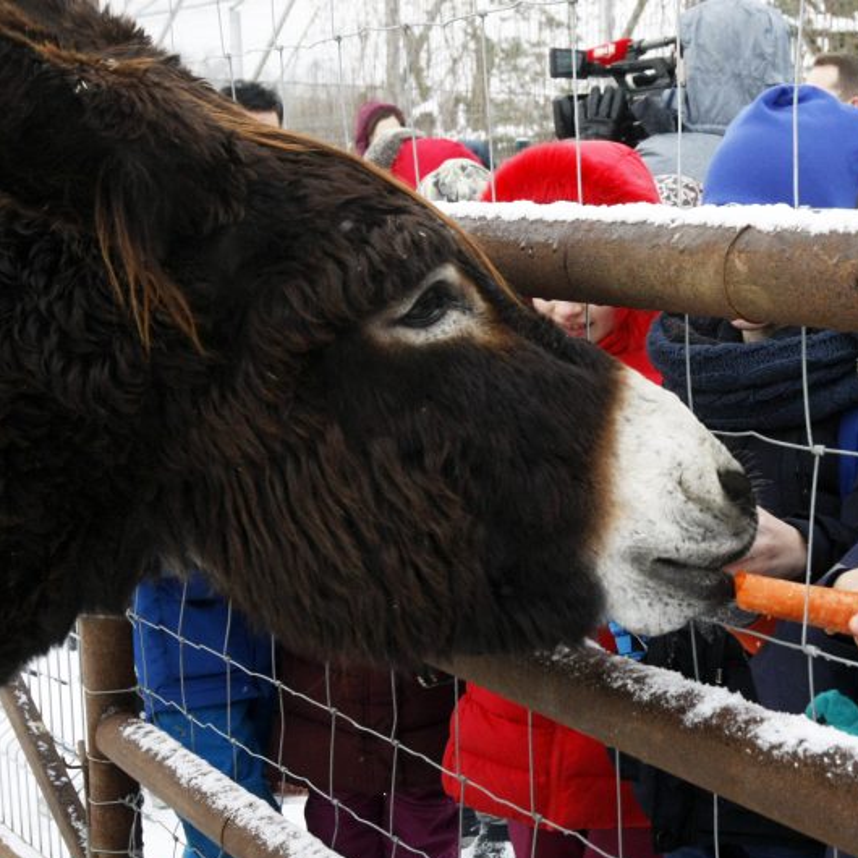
teleop here, will the video camera near [615, 68] fit between the pads at 0.1 m open?
1. Yes
2. No
2
Which is nearer in depth, the orange carrot near [818, 604] or the video camera near [615, 68]?
1. the video camera
2. the orange carrot
2
